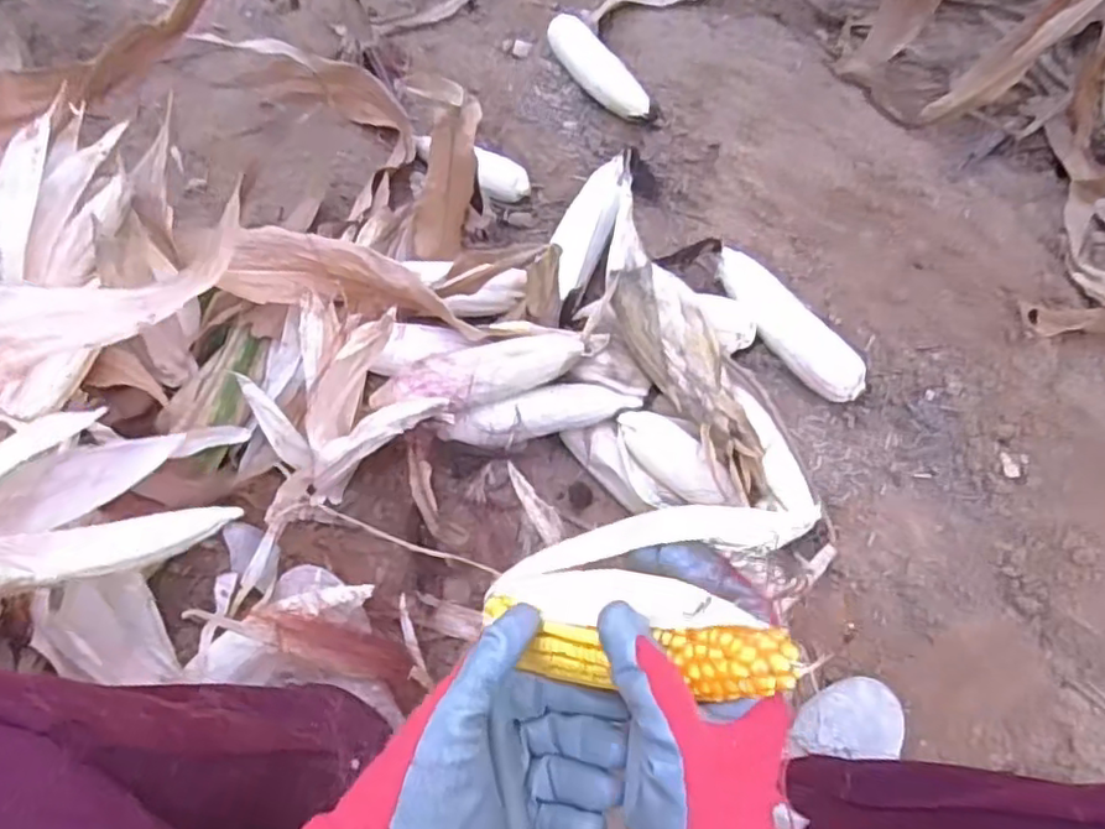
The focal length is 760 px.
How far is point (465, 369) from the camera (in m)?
0.739
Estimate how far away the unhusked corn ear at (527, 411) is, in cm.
78.0
